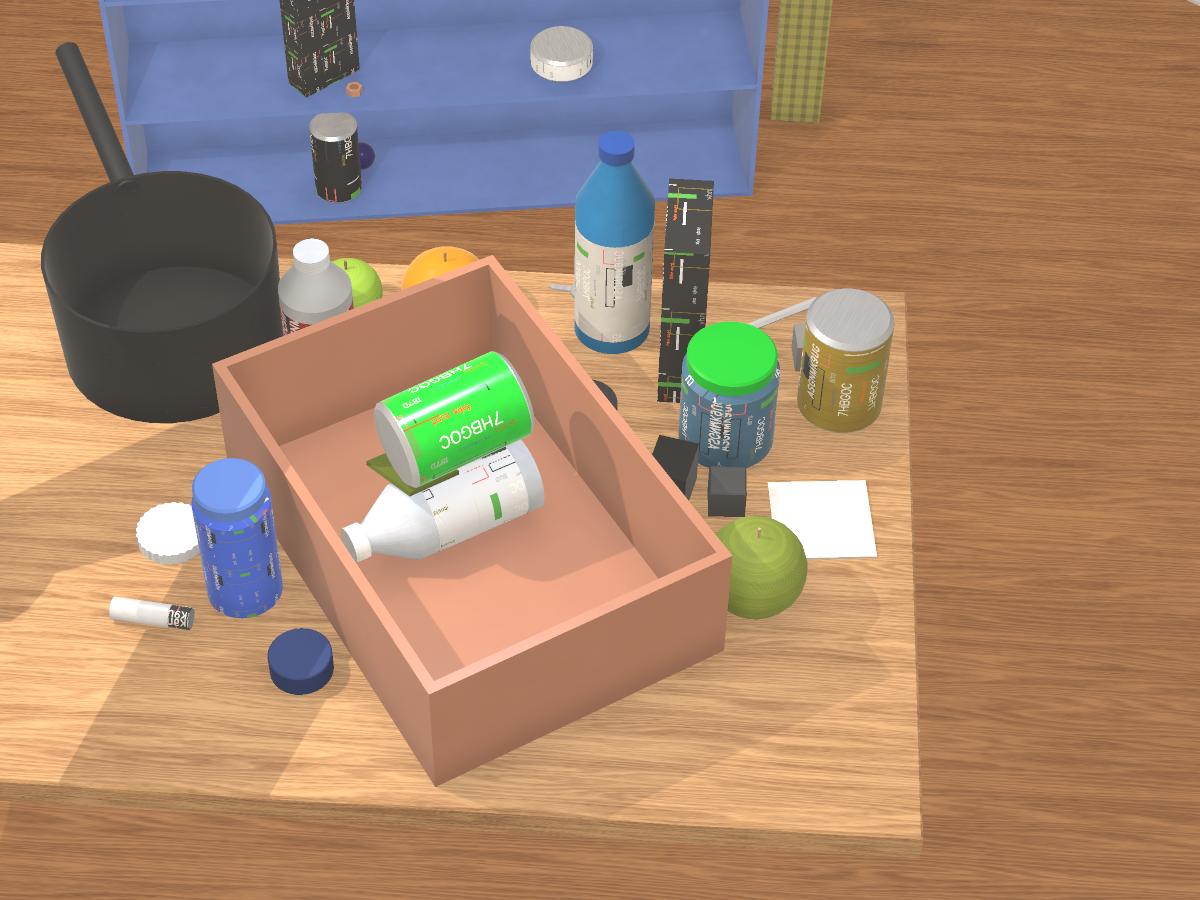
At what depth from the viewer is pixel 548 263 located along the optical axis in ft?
10.701

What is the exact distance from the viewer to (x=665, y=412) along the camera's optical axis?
6.718 ft

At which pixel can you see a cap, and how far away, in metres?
(168, 534), 1.934 metres

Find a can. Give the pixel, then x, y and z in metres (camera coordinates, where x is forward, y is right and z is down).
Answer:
(845,360), at (1.962, 0.205, -0.075)

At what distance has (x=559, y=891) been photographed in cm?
259.8

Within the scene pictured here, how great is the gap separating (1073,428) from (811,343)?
118.2cm

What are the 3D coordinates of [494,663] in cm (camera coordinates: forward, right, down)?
(171.7, -7.7, 15.6)

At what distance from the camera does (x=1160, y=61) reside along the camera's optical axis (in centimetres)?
357.4

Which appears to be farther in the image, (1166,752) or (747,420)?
(1166,752)

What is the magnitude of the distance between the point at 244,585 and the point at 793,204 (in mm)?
1659

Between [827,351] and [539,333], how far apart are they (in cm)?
24.1

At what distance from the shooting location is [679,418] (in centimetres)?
200.4

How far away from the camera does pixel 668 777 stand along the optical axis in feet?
5.893

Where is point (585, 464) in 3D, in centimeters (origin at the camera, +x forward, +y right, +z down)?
(197.1, -1.2, 1.2)

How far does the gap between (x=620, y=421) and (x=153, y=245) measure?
1.698ft

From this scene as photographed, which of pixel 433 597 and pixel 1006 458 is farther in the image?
pixel 1006 458

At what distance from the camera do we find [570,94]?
3189 millimetres

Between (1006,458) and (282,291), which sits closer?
(282,291)

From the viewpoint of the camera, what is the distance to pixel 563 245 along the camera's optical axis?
10.781 ft
